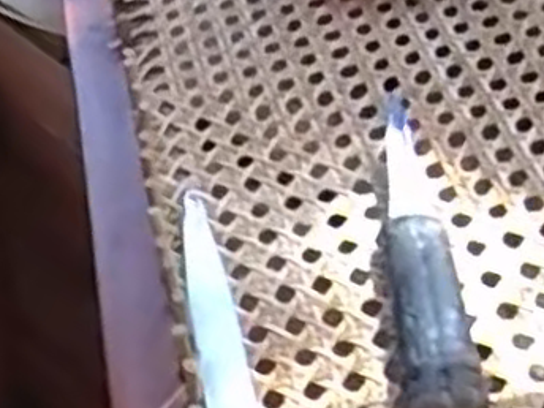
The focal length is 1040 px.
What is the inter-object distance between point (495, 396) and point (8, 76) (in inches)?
16.41

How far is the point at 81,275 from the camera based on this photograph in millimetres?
758

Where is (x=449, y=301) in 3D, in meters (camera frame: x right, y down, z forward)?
(0.063, 0.034, 0.364)

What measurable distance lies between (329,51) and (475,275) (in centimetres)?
15.5

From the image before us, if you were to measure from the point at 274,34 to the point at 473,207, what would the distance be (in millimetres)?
151

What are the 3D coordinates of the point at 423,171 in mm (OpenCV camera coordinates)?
(62, -13, 427)

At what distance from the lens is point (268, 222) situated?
1.356 feet

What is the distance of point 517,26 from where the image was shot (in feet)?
1.626

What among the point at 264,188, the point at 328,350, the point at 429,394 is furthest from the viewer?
the point at 264,188

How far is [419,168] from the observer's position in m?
0.429

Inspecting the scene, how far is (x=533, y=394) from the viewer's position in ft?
1.133

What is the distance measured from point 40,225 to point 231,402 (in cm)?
42.8

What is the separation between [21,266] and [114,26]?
0.980 ft

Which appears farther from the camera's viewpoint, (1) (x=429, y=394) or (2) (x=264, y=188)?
(2) (x=264, y=188)

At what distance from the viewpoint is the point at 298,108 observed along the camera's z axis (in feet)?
1.530

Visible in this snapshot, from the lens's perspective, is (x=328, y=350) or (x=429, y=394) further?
(x=328, y=350)

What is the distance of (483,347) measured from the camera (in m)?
0.360

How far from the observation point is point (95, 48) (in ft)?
1.694

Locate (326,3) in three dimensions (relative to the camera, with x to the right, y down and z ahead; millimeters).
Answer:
(28, -101, 521)

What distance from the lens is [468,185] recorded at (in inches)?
16.45

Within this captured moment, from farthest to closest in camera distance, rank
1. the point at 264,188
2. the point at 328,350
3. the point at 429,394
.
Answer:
the point at 264,188 → the point at 328,350 → the point at 429,394

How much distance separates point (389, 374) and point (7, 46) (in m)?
0.373
